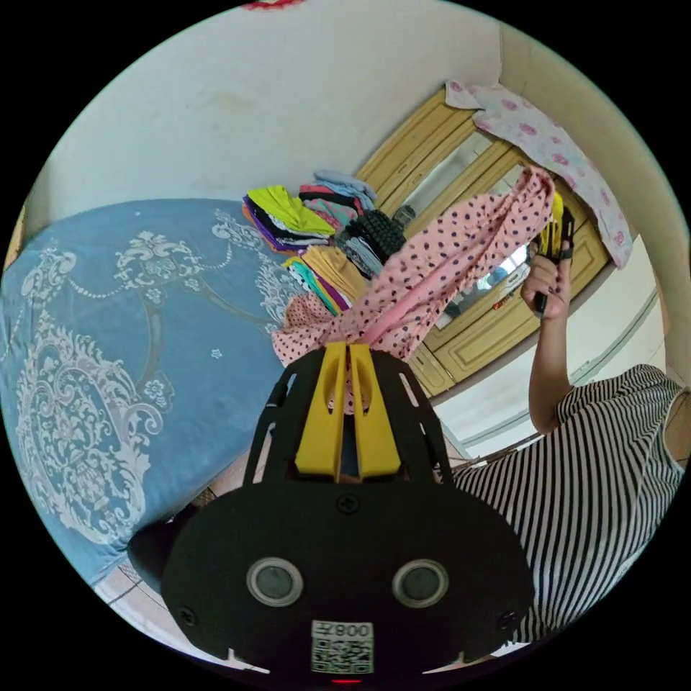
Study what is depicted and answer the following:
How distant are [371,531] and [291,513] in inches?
0.87

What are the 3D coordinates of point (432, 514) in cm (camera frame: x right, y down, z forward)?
(2.4, 4.6, 4.3)

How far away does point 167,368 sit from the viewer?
1.147 ft

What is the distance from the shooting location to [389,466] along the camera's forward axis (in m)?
0.062

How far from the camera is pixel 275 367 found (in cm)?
53.4

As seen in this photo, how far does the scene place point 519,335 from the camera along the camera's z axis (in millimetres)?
1409

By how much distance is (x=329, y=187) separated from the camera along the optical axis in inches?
50.03

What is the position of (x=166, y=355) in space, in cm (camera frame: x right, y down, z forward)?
(-42.9, 0.9, 36.1)

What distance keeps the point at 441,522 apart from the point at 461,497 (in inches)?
0.42

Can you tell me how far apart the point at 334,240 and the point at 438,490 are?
122.9 cm

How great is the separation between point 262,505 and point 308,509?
14mm

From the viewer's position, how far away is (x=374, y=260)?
1.077 m

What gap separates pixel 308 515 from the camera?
0.044m

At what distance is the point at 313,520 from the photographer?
4.3 cm

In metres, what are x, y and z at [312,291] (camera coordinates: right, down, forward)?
(-0.147, -0.245, 0.798)

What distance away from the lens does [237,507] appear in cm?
4.3
